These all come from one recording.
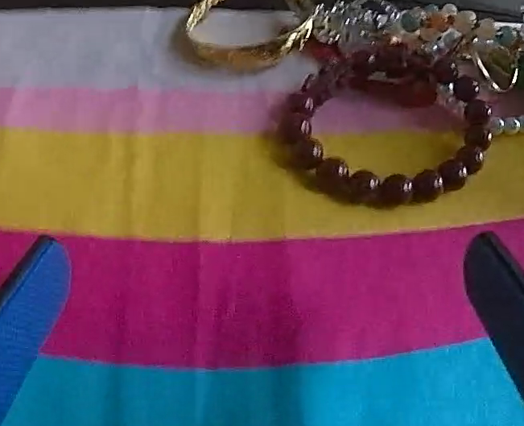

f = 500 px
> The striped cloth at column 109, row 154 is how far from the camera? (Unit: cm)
Around 17.7 centimeters
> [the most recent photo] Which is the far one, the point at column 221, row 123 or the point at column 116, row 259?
The point at column 221, row 123
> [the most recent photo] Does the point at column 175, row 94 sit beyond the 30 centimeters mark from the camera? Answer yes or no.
No
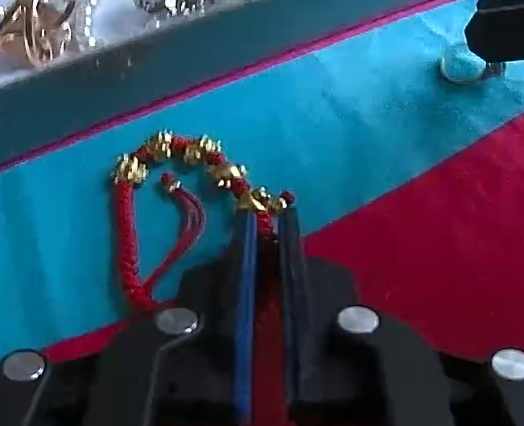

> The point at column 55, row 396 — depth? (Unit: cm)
Around 7.3 centimeters
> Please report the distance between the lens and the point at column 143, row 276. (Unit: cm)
Around 12.9 centimeters
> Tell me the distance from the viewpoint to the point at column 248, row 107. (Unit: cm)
Around 16.1 centimeters
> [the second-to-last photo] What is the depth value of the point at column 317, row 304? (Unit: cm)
Around 15.1 centimeters
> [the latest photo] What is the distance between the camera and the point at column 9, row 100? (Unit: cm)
Around 12.9 centimeters
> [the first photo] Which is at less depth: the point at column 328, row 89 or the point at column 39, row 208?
The point at column 39, row 208
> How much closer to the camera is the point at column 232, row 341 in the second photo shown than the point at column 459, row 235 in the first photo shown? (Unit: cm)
8.3 centimeters
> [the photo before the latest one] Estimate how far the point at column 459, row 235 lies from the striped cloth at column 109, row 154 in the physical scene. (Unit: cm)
Around 12.9 centimeters
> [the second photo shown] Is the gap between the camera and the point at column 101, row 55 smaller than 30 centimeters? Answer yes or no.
Yes
